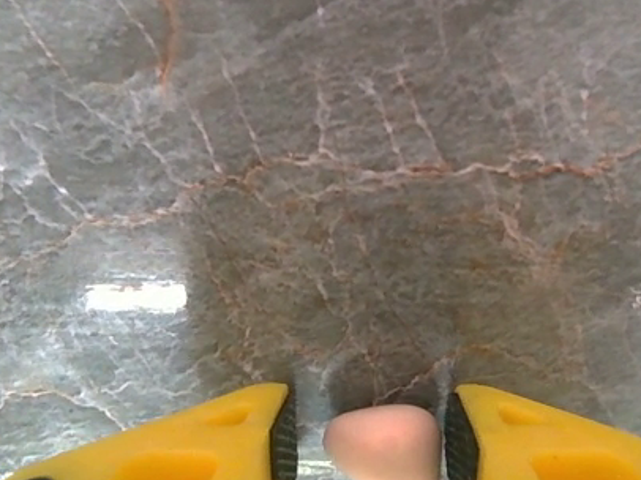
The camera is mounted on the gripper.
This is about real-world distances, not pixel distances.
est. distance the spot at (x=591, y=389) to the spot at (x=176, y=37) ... 7.4 cm.
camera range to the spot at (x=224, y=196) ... 8.1 cm.
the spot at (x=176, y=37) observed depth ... 7.2 cm.
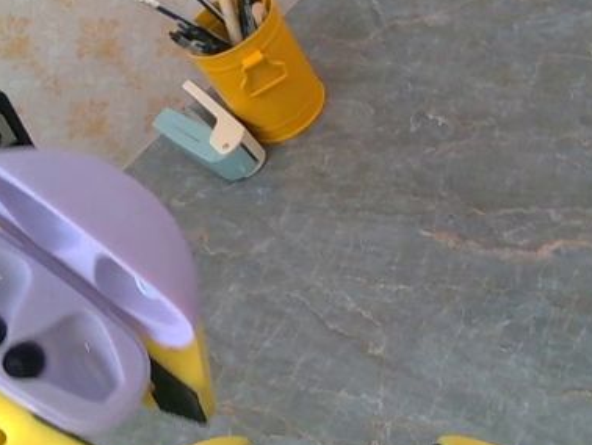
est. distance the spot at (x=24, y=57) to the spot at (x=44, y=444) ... 64.5 cm.
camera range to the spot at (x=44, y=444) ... 10.9 cm.
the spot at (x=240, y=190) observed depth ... 59.9 cm.
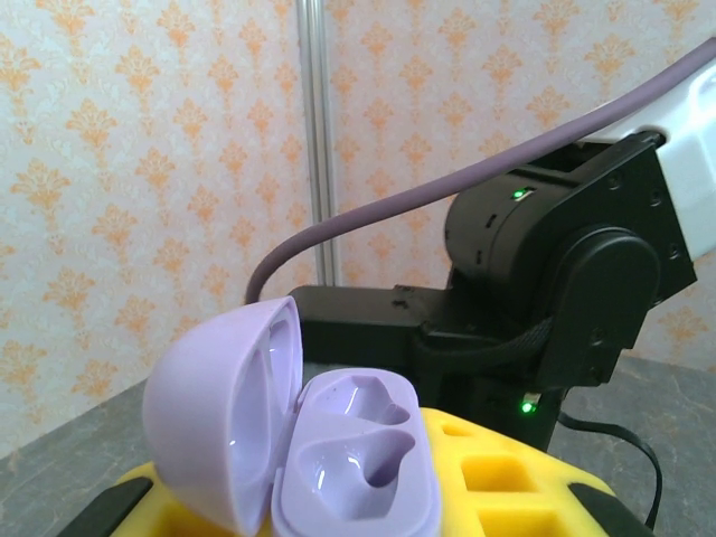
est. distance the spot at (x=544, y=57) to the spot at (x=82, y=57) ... 60.3 cm.
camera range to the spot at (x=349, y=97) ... 81.0 cm.
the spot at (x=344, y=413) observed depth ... 7.9 cm.
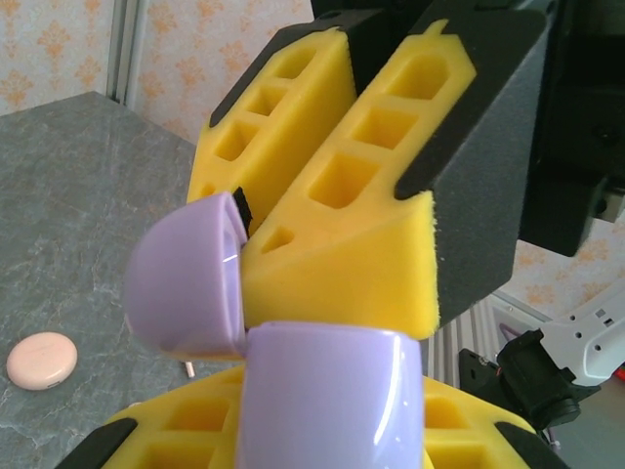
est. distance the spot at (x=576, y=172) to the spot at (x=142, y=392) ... 37.5 cm.
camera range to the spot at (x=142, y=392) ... 35.1 cm.
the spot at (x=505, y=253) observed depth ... 7.9 cm.
